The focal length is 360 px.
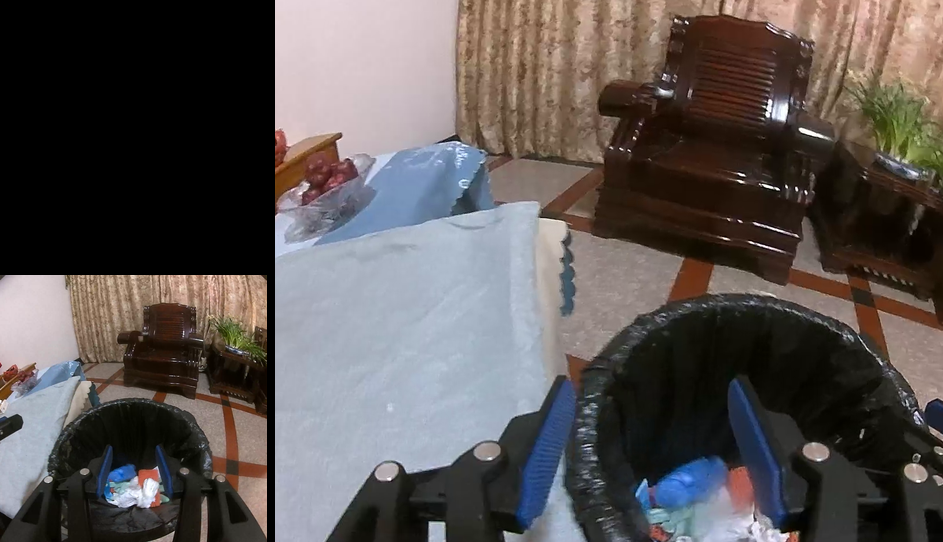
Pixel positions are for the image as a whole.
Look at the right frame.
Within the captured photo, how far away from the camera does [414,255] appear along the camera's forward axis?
1.518 feet

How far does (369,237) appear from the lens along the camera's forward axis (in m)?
0.491

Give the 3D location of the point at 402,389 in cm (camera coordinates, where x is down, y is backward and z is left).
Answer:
(11.1, -29.6, 20.9)

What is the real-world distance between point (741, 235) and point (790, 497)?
124.9cm

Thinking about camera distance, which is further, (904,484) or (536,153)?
(536,153)

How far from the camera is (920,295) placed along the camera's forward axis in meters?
1.204

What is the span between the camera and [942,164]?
37.47 inches

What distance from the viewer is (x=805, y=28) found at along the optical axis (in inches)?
51.16

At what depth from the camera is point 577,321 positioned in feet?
3.564

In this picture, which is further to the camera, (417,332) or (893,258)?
(893,258)

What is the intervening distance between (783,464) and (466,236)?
0.505 metres

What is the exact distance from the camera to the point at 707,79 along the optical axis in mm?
1508

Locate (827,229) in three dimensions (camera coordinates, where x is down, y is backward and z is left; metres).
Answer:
(-0.205, -1.390, -0.977)

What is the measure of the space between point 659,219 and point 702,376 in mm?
991

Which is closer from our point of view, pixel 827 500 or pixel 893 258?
pixel 827 500

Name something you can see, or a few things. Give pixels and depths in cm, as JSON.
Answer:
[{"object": "dark wooden armchair", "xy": [725, 144], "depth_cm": 154.9}]

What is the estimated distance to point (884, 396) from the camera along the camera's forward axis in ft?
0.867

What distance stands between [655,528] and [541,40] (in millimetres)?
2366
